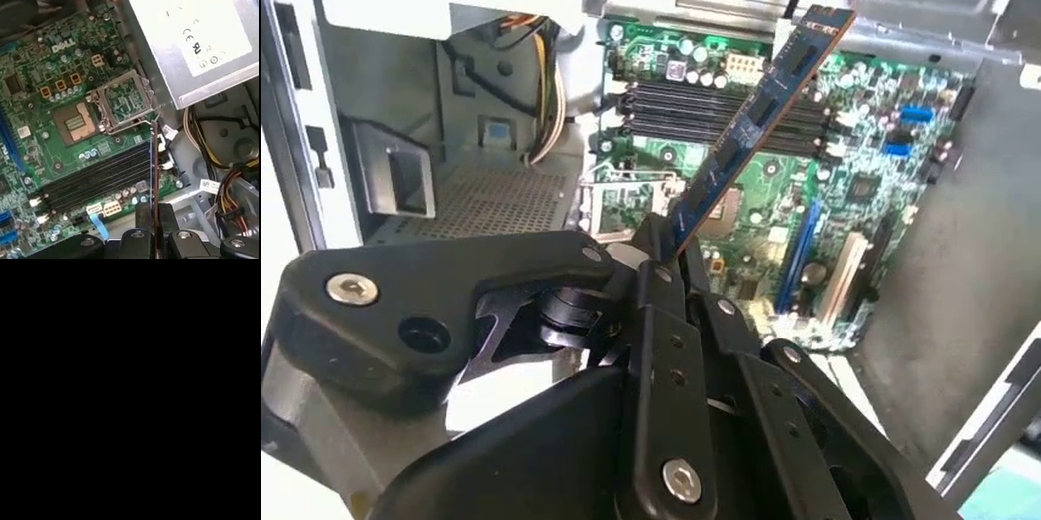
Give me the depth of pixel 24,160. around 14.2 in
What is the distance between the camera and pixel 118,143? around 14.0 in
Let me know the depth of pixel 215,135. around 14.2 in
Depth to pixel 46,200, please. around 14.0 in
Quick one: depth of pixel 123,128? around 13.6 in
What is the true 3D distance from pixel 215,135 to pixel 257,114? around 2.1 in
